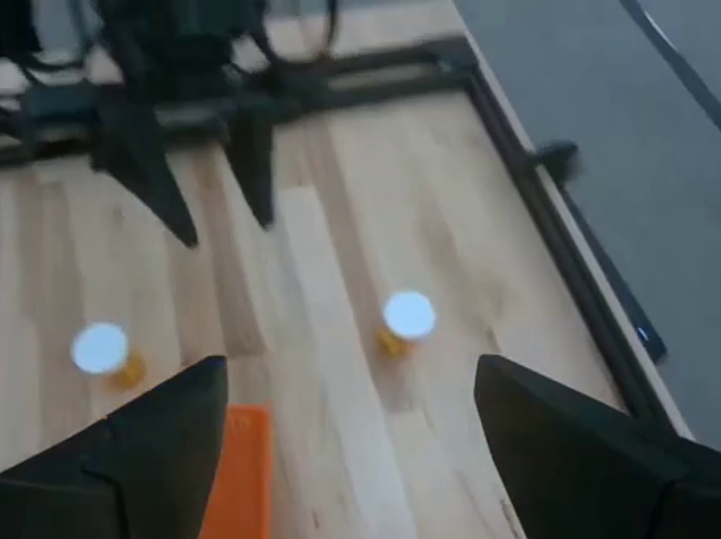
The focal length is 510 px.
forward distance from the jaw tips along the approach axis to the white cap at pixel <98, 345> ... 11.4 inches
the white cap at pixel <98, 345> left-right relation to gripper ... left
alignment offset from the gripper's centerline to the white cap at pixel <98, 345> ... left: 7.3 inches, down: 5.6 inches
